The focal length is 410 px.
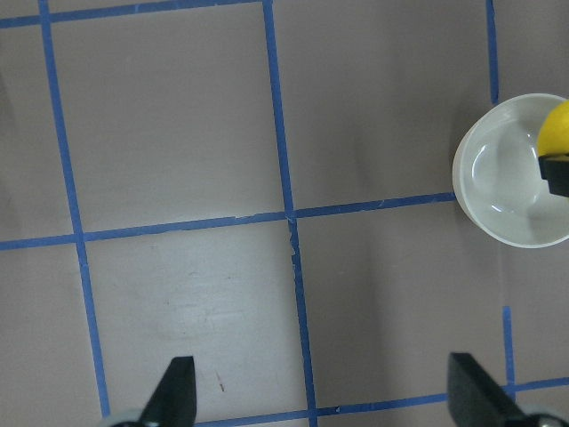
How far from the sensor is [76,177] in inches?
17.97

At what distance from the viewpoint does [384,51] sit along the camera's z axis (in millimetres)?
454

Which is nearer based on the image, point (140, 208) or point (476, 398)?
point (476, 398)

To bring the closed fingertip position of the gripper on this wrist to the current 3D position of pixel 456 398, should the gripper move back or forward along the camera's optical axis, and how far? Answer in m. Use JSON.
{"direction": "back", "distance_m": 0.022}

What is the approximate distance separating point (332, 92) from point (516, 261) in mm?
291

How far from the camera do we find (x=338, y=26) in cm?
44.9

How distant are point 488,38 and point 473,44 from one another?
0.018m

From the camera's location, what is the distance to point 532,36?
1.504 feet

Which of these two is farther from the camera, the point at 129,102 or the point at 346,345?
the point at 346,345

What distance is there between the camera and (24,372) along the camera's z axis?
1.560 feet

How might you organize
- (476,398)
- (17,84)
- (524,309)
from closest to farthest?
(476,398) < (17,84) < (524,309)

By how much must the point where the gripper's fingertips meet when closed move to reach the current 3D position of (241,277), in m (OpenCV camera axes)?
(-0.065, 0.013, 0.312)

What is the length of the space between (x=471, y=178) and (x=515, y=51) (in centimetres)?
15.0

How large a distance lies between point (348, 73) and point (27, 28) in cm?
35.0

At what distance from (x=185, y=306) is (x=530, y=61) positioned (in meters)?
0.479

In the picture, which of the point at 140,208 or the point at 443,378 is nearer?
the point at 140,208

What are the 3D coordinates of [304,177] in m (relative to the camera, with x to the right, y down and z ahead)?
(0.020, -0.042, 0.464)

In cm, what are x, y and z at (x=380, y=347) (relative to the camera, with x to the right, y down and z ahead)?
(11.0, 15.6, 48.5)

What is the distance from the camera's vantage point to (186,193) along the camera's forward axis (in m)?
0.461

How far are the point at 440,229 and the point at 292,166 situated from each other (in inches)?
7.29

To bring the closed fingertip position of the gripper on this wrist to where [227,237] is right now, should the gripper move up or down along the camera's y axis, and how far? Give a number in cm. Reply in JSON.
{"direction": "up", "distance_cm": 3.2}

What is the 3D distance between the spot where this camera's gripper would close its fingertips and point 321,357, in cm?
34.3

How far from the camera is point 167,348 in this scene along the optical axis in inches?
18.81

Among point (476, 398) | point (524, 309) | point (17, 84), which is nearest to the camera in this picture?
point (476, 398)

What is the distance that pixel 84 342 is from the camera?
0.474 meters

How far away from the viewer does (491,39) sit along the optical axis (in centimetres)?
45.7

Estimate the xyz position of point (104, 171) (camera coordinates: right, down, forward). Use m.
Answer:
(-0.202, -0.049, 0.457)
